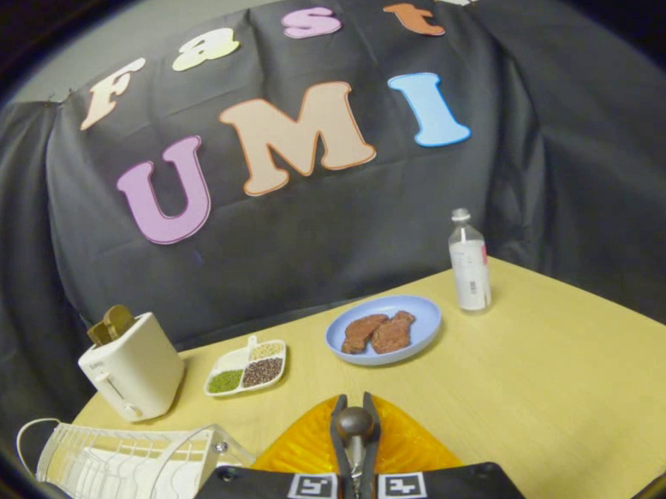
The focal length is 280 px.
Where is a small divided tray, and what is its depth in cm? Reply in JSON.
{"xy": [254, 361], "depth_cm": 45.2}
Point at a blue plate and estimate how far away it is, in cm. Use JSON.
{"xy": [383, 305], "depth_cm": 52.9}
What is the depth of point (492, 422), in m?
0.229
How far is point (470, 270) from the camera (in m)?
0.405
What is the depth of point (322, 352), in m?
0.454
